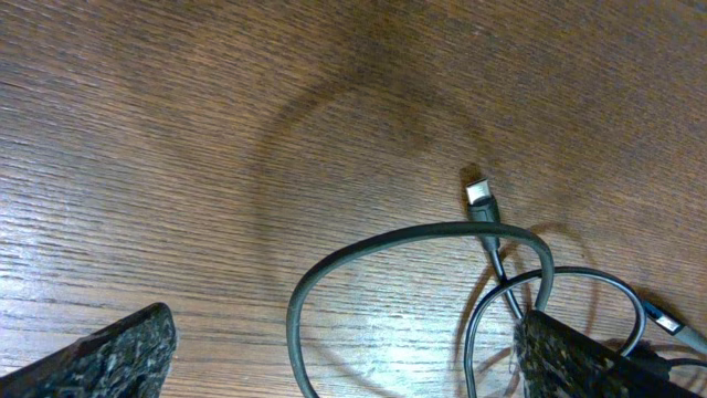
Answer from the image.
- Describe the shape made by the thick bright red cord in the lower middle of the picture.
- The thick cord there is not bright red but dark grey or black, and it bends in an arch.
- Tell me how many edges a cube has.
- A cube has 12 edges.
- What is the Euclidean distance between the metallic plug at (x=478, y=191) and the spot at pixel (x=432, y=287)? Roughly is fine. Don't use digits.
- four centimetres
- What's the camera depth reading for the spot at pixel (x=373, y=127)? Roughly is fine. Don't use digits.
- twelve centimetres
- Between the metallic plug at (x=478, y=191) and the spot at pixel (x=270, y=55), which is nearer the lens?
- the spot at pixel (x=270, y=55)
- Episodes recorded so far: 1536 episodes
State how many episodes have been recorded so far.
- So far, 1536 episodes have been recorded.
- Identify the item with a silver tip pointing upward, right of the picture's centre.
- It is a cable connector that looks like a USB plug.
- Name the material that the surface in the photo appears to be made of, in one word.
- Wood
